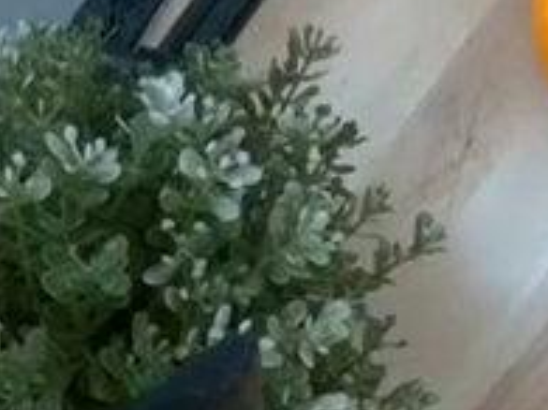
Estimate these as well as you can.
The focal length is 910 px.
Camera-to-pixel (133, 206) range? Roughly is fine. 23 cm.
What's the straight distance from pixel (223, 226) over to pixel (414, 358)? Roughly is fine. 17 cm.
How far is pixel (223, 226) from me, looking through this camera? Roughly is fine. 23 cm.
